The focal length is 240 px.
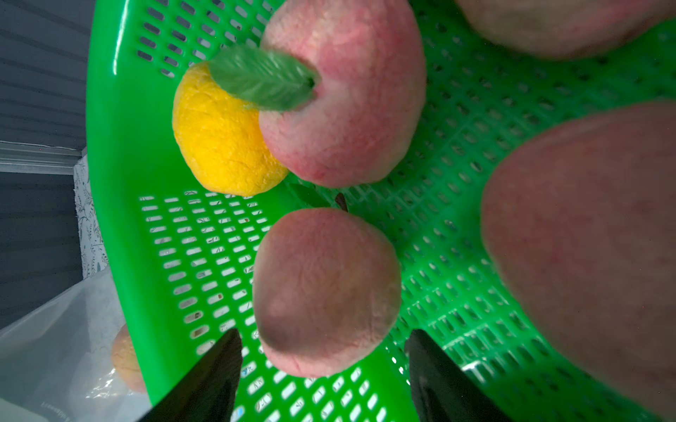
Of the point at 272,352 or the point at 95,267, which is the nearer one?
the point at 272,352

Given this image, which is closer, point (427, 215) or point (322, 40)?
point (322, 40)

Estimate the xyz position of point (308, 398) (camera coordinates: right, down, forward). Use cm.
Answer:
(-0.9, 8.5, 11.3)

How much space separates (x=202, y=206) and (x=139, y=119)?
2.21 inches

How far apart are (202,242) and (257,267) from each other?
57mm

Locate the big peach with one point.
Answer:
(585, 255)

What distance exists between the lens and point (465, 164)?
11.2cm

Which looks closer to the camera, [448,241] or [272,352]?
[272,352]

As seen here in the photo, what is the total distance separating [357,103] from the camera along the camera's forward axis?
2.98 inches

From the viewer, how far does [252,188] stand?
13.3 centimetres

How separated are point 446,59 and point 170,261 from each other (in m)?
0.163

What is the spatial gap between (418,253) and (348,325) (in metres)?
0.062

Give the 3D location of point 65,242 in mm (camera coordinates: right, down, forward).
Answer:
(-597, 75, 538)

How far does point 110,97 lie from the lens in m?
0.123

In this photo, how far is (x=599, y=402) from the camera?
0.302 feet

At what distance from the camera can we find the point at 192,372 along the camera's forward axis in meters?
0.071

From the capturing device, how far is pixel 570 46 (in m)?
0.071

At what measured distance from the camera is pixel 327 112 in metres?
0.078
